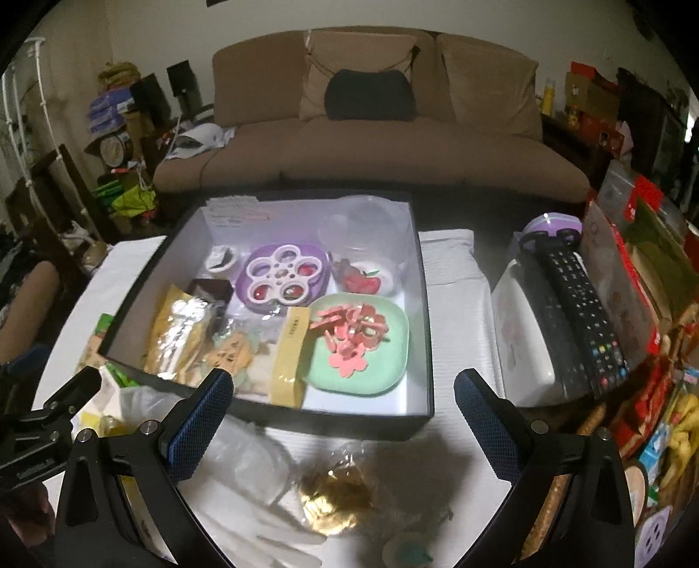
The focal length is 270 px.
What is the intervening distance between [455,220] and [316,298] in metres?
0.751

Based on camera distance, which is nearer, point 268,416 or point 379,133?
point 268,416

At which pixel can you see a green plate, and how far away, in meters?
(386,365), 0.302 meters

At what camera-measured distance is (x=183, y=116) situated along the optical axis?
0.949m

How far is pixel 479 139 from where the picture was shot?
86.4 cm

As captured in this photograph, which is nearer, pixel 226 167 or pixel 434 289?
pixel 434 289

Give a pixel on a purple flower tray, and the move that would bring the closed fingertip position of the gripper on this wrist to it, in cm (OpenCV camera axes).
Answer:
[284,272], offset (-8.8, -6.1, 25.9)

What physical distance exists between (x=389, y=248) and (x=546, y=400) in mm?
251

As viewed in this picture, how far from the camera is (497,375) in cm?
27.3

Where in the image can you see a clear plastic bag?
(258, 455)

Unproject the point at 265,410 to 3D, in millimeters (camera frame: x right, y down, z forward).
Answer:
(-57, 88, 178)

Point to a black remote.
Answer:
[576,315]

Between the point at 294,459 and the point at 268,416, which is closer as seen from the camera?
the point at 268,416

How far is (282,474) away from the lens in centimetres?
20.5

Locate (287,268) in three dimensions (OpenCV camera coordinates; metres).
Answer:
(-0.082, -0.031, 0.387)

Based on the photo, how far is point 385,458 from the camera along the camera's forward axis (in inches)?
9.25

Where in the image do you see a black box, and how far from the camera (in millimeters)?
(336, 419), 173 millimeters

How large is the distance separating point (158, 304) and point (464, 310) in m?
0.418

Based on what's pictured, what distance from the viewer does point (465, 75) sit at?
87.4 centimetres

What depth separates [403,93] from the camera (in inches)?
36.66

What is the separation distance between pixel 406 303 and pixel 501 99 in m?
1.281

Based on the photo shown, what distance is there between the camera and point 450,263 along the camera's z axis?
0.380 m
